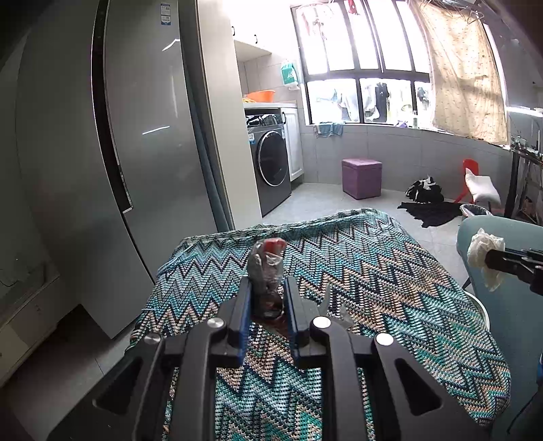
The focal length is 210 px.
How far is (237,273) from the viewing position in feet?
1.356

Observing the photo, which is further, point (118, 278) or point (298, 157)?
point (298, 157)

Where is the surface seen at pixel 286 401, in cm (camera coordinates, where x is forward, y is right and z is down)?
(18.3, 2.2, 20.4)

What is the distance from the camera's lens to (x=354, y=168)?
1722 millimetres

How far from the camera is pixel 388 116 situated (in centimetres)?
184.9

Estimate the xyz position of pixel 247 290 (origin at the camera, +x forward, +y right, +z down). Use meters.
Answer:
(0.112, -0.012, 0.034)

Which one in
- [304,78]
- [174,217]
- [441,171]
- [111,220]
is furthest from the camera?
[304,78]

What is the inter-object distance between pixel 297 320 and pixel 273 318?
0.034 metres

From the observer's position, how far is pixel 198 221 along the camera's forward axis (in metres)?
1.131

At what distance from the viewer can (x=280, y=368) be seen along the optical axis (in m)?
0.227

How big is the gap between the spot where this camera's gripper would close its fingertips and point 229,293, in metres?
0.258

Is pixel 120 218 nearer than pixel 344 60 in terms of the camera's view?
Yes

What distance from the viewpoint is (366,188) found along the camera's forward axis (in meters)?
1.776

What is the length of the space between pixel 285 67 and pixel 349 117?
0.915 meters

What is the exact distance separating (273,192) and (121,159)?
1.301 m

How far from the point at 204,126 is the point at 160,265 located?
785 millimetres

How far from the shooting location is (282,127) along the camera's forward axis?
180.6 cm

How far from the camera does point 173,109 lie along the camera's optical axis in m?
0.843

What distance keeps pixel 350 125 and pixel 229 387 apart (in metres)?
2.288

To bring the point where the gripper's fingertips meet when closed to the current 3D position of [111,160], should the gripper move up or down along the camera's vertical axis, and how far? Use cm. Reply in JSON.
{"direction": "up", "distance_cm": 31.9}

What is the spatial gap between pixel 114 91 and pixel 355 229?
1.056 m

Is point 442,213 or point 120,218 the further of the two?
point 442,213

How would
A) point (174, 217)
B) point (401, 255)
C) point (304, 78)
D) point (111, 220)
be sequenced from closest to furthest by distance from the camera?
1. point (401, 255)
2. point (111, 220)
3. point (174, 217)
4. point (304, 78)

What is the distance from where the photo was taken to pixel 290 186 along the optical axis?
208.9cm

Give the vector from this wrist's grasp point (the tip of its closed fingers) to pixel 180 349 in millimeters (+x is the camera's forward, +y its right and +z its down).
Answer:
(-64, -34, 13)

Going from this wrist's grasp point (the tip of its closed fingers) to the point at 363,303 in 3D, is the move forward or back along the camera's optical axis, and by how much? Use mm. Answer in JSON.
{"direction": "forward", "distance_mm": 167}

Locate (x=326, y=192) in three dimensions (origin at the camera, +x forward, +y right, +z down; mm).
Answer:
(2094, 610, -378)
